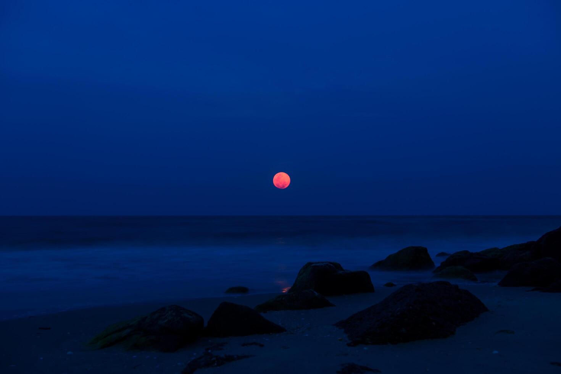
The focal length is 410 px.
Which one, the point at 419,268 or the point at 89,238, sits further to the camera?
the point at 89,238

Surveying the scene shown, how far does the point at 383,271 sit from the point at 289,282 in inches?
141

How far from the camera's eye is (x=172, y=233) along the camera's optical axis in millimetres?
46438

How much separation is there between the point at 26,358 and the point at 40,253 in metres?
23.3

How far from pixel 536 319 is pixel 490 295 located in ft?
7.92

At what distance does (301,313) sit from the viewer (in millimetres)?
6695

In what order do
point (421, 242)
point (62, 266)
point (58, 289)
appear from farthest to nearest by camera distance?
point (421, 242) > point (62, 266) > point (58, 289)

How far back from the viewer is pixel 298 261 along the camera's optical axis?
1978 centimetres

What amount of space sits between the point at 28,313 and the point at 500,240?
3388 centimetres

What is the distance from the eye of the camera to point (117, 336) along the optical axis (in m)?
5.29

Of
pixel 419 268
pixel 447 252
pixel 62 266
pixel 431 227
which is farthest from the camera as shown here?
pixel 431 227

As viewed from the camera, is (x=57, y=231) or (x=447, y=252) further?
(x=57, y=231)

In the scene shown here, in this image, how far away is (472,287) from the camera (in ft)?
30.6

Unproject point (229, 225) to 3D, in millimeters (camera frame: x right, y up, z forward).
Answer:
(-8572, -6566, 70250)

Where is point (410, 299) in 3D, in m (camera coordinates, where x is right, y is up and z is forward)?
(1.57, -1.36, 5.01)

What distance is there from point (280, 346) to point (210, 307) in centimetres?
380

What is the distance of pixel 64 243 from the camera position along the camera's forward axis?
1310 inches

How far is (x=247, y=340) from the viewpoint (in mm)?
5113

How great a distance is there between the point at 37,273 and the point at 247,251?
41.4 ft

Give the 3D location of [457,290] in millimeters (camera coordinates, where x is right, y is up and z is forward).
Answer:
(2494, -1464, 5855)

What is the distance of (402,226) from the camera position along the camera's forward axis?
6406 centimetres

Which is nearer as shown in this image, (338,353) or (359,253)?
(338,353)

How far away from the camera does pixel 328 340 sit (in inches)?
194
